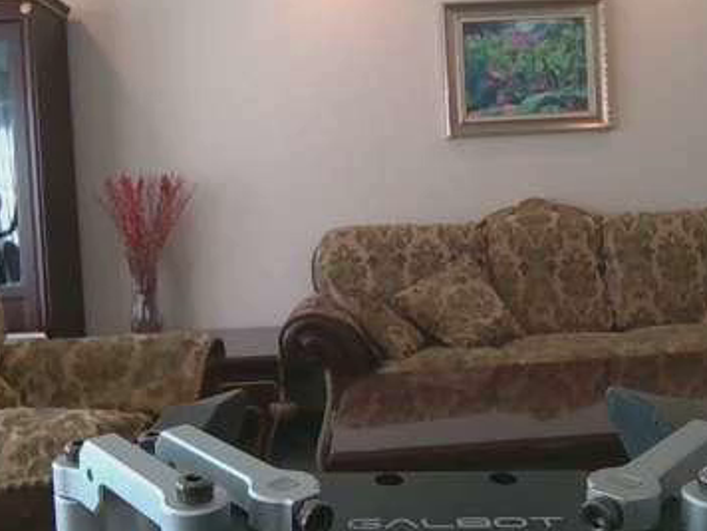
Can you tell if the table at [584, 410] is closer to the camera than the surface at [517, 289]? Reply YES or NO.
YES.

Find the distance between the surface at [106, 372] and the camera. Tell me briefly.
Looking through the camera, the surface at [106, 372] is about 2.31 m away.

Where along the depth axis is the surface at [406, 402], counting from the camera? Tell me briefly.
Looking through the camera, the surface at [406, 402] is about 2.07 m away.

What is the depth value of the surface at [64, 36]? Tell me briefly.
From the viewpoint of this photo, the surface at [64, 36] is 3.64 m away.

